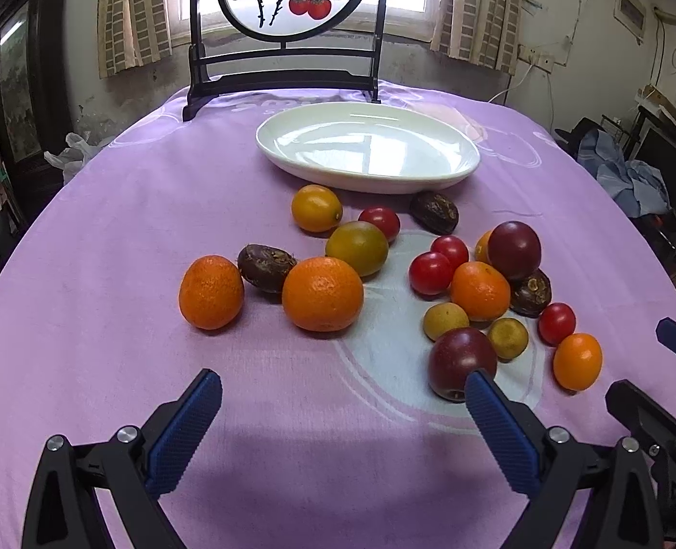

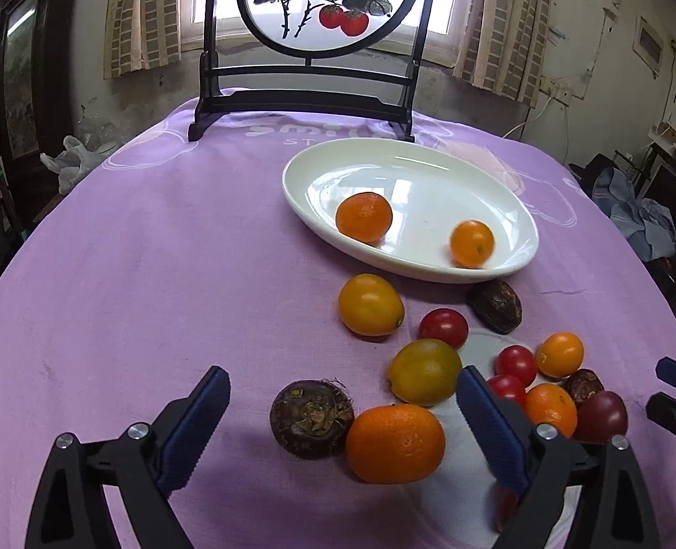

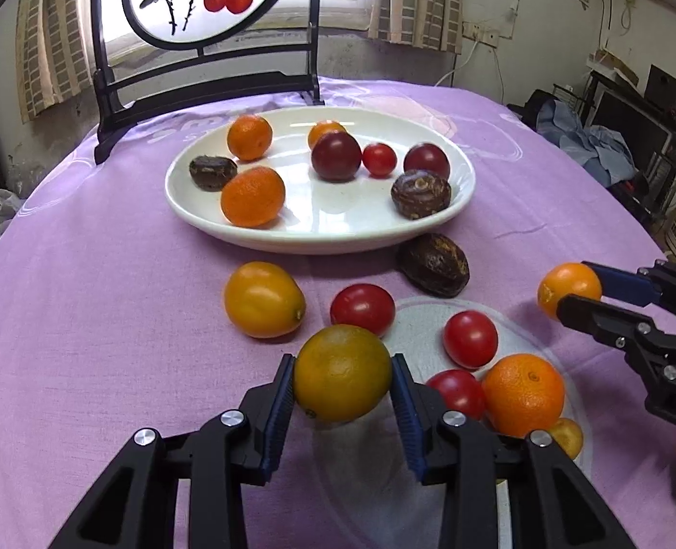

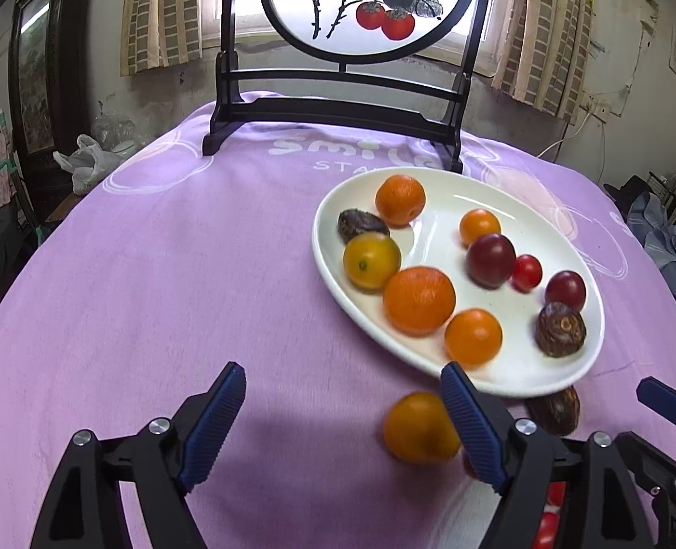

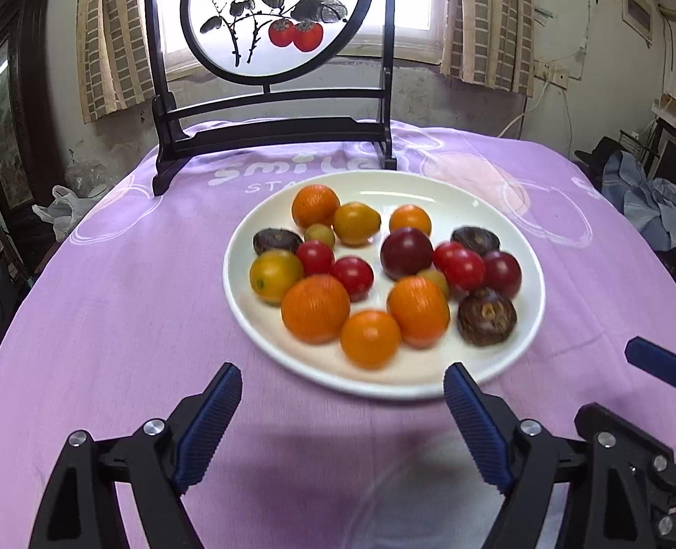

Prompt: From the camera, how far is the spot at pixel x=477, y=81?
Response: 25.7 inches.

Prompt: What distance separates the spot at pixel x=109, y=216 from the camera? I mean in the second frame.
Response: 9.3 inches.

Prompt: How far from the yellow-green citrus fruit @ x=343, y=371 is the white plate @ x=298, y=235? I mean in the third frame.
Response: 2.8 inches.

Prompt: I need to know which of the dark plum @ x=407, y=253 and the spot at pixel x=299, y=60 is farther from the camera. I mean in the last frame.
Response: The spot at pixel x=299, y=60.

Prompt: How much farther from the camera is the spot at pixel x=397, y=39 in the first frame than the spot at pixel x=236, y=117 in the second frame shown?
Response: 14.8 inches.

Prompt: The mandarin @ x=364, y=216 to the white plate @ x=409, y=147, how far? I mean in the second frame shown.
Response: 7.9 inches.

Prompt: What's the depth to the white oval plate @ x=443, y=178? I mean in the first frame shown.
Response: 9.2 inches.

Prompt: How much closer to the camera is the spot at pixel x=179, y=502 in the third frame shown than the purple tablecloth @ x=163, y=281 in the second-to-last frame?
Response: 4.3 inches.

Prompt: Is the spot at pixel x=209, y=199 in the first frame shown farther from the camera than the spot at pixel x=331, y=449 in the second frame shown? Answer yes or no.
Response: Yes.

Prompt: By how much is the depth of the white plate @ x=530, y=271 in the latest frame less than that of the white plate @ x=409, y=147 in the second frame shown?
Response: 6.0 inches.

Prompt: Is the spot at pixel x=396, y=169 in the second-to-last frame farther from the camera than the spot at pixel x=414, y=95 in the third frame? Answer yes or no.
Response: No.

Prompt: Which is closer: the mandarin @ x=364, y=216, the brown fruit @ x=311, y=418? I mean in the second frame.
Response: The brown fruit.

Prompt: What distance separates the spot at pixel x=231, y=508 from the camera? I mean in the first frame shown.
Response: 4.0 inches.

